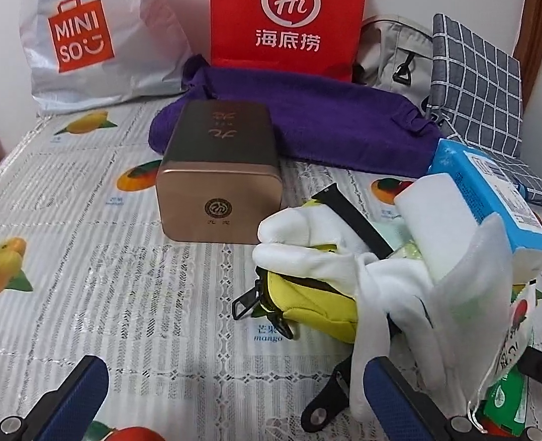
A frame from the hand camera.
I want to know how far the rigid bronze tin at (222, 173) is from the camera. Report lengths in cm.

About 18.5 centimetres

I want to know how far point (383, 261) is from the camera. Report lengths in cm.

About 19.2 centimetres

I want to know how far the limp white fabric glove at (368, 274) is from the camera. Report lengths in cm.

About 18.8 centimetres

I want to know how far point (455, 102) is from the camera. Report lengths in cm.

About 41.5 centimetres

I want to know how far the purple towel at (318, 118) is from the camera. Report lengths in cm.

About 40.3 centimetres

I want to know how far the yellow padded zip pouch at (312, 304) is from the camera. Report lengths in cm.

About 16.5 centimetres

